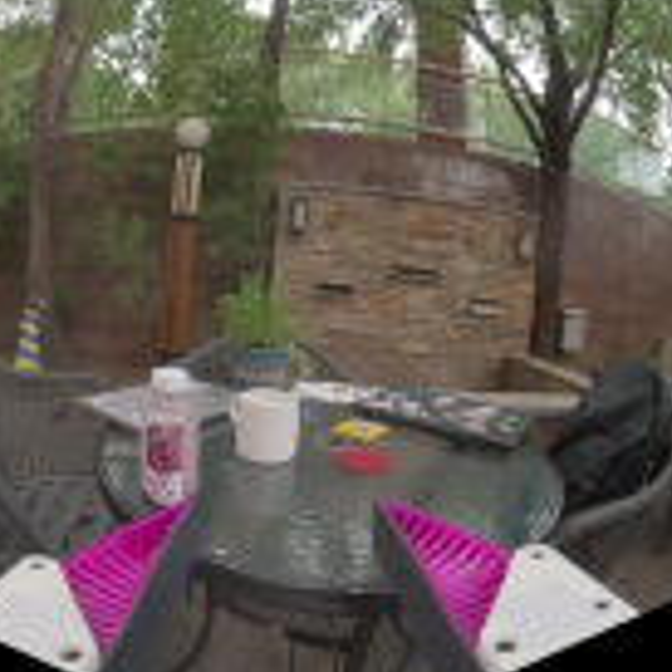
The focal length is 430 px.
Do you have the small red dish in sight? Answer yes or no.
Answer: Yes
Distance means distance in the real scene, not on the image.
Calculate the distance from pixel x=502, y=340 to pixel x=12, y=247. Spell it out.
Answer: Four hundred sixty-two centimetres
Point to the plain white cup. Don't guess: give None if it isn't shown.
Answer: x=267, y=424
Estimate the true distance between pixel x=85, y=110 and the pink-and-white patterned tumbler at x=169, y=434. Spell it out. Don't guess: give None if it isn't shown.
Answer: Three hundred seventy-eight centimetres
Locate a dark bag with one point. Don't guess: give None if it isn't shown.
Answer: x=615, y=429
